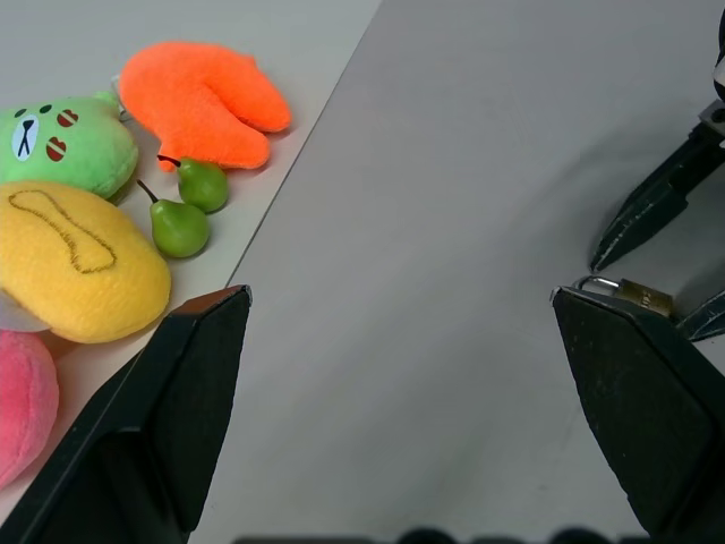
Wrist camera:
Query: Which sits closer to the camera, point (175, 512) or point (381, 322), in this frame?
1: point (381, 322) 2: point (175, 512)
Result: 2
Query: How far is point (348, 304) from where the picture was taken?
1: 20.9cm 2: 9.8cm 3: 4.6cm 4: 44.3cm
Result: 1
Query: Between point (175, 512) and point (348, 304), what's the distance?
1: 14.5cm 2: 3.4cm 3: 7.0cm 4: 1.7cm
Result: 1
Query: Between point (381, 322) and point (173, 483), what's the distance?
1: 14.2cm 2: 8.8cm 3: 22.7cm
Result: 1
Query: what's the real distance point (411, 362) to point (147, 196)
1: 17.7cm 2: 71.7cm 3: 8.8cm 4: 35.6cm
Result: 1
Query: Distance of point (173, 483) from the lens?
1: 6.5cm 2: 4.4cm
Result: 1
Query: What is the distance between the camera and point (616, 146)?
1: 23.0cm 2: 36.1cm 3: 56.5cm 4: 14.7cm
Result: 1
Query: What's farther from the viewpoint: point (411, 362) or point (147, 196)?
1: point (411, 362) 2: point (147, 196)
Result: 2
